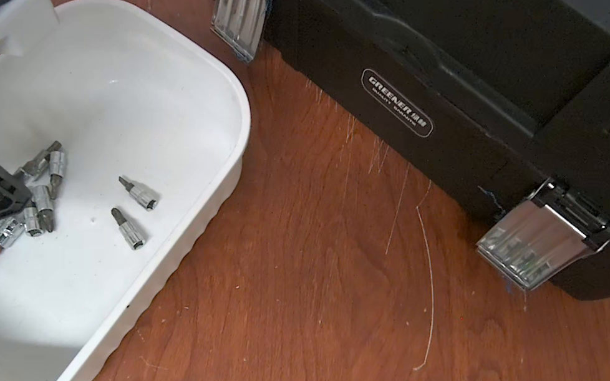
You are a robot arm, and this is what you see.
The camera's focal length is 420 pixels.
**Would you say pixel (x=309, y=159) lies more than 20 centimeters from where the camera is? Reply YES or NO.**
YES

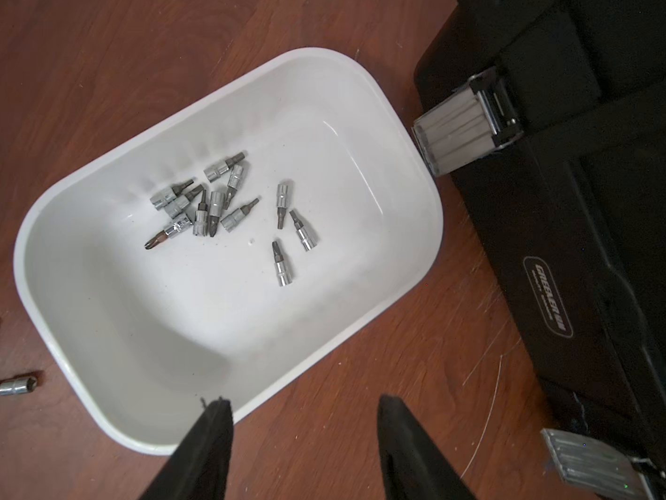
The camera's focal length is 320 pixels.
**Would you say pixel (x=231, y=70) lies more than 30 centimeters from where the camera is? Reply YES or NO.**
NO

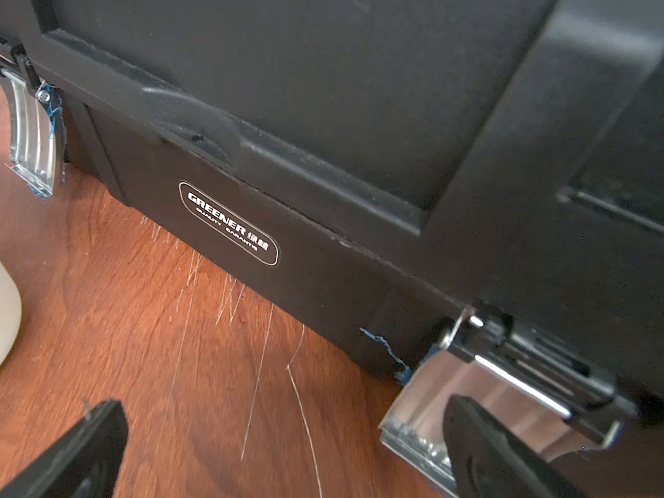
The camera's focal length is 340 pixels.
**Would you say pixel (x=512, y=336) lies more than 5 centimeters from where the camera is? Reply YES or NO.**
YES

